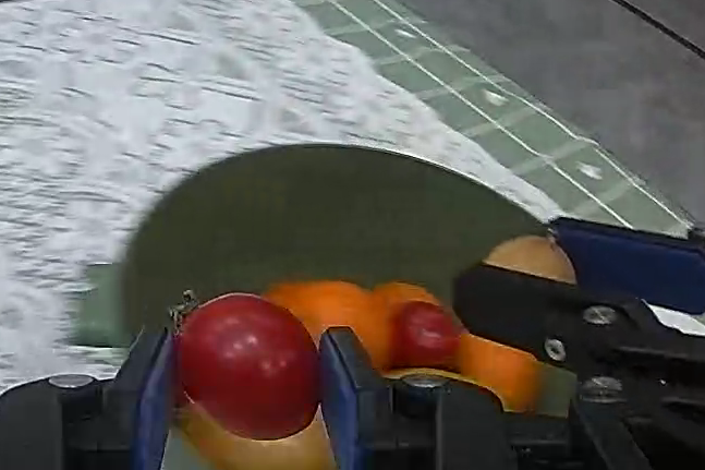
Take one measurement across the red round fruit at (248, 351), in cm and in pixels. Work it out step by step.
Real size ~ 2.8 cm
Opposite edges: (248, 294), (248, 438)
Size in pixels = 438 - 294 = 144 px
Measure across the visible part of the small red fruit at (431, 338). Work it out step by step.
Real size ~ 2.8 cm
Opposite edges: (391, 333), (460, 342)
Size in pixels = sqrt((460 - 391)**2 + (342 - 333)**2) = 70 px
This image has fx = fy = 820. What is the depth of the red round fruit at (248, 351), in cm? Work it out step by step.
Depth = focal length * real size / size in pixels = 820 * 2.8 / 144 = 15.9 cm
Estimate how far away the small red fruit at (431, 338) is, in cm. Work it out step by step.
Depth = focal length * real size / size in pixels = 820 * 2.8 / 70 = 32.8 cm
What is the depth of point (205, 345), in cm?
14.8
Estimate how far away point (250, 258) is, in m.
0.35
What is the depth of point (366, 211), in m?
0.37
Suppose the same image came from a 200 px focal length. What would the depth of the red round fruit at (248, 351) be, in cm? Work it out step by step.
Depth = focal length * real size / size in pixels = 200 * 2.8 / 144 = 3.9 cm
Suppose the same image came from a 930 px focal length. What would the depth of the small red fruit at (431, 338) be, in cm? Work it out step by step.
Depth = focal length * real size / size in pixels = 930 * 2.8 / 70 = 37.2 cm
